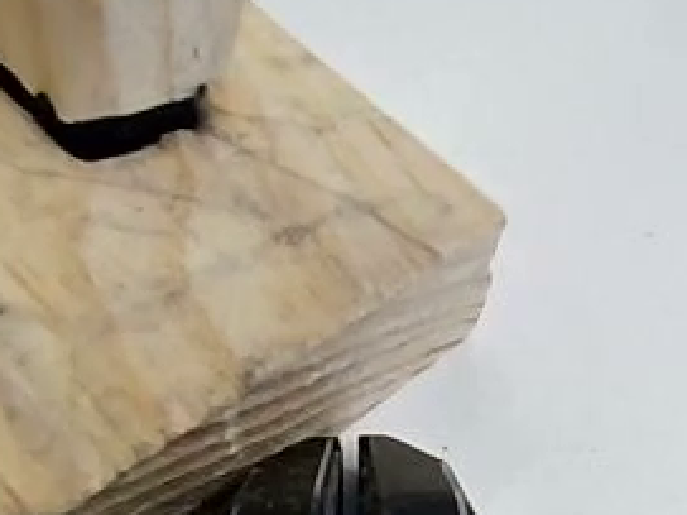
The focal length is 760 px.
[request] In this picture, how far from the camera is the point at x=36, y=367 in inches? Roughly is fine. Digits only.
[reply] 3
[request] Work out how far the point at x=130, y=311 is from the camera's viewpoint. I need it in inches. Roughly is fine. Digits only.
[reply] 3
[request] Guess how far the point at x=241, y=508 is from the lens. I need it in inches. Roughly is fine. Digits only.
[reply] 3
